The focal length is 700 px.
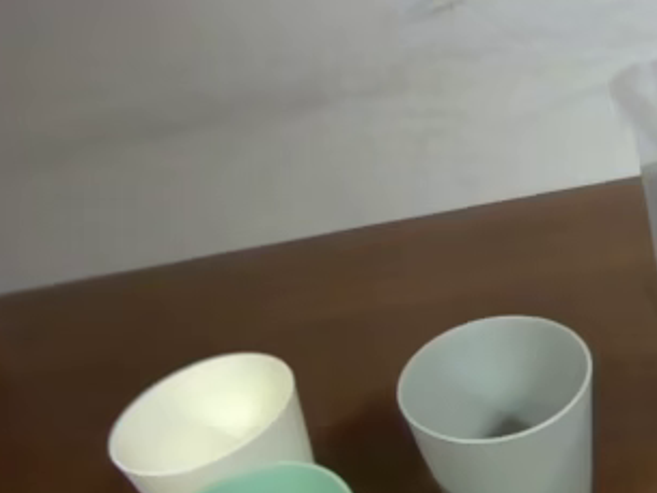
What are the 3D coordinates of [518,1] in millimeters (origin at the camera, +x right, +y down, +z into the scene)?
(149, -193, 544)

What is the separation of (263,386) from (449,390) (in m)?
0.088

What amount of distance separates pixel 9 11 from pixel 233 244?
25.4cm

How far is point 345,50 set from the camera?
591 mm

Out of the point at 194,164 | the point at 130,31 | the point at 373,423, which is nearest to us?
the point at 373,423

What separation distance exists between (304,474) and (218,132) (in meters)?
0.440

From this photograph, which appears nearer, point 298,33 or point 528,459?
point 528,459

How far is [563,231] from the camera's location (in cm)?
53.2

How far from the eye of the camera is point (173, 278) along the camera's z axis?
0.678 m

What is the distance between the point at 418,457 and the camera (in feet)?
1.170

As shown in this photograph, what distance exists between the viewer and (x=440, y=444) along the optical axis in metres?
0.243

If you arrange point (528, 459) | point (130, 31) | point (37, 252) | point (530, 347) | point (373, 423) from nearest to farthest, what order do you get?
point (528, 459) < point (530, 347) < point (373, 423) < point (130, 31) < point (37, 252)

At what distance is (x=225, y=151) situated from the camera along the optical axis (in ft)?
2.137

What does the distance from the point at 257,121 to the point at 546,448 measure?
45.7cm

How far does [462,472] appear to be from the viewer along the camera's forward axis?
0.246 m

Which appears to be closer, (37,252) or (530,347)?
(530,347)

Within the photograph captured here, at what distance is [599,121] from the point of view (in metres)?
0.568

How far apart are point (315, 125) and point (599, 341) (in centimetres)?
32.7

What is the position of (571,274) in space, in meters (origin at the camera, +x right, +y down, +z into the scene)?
(0.169, 0.019, 0.468)

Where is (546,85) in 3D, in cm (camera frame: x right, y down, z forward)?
(18.0, -13.4, 56.6)

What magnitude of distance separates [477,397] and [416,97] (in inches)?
13.64

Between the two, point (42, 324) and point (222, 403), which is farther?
point (42, 324)

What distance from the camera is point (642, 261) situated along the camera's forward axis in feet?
1.496
